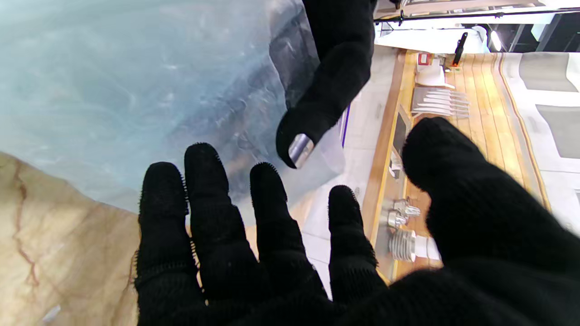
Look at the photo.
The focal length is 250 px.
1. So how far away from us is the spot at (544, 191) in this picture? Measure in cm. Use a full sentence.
From the lens, the spot at (544, 191) is about 51.0 cm away.
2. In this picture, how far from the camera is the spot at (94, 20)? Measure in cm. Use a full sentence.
The depth at the spot at (94, 20) is 12.9 cm.
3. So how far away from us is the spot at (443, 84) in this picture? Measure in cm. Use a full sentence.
The image puts the spot at (443, 84) at a depth of 82.6 cm.
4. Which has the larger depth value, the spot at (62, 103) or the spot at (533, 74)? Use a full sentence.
From the camera's viewpoint, the farther of the spot at (62, 103) and the spot at (533, 74) is the spot at (533, 74).
